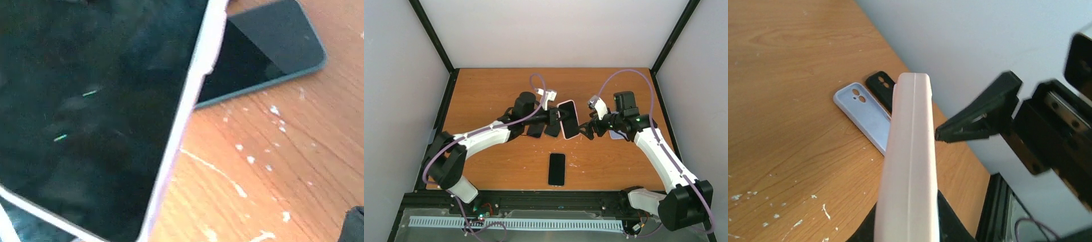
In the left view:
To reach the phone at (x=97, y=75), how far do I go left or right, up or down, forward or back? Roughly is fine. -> Your fingertips get to the phone at (x=97, y=75) if you move the hand 17 mm left, 19 mm up and 40 mm forward.
